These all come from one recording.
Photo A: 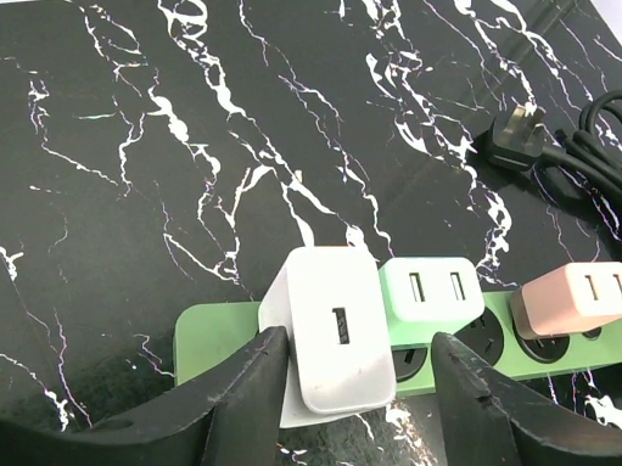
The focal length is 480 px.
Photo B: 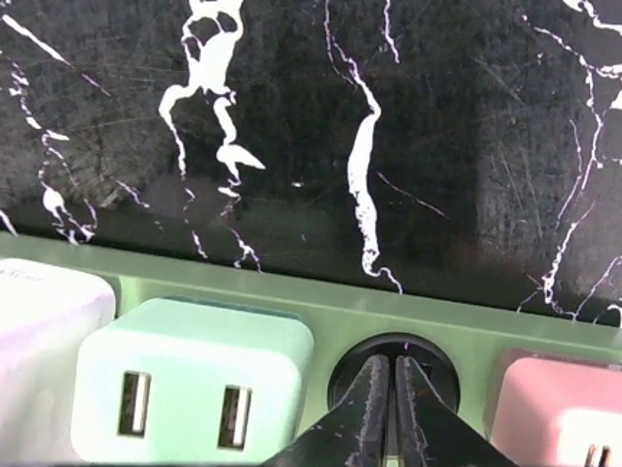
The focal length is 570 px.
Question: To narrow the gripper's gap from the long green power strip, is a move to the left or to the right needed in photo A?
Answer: Left

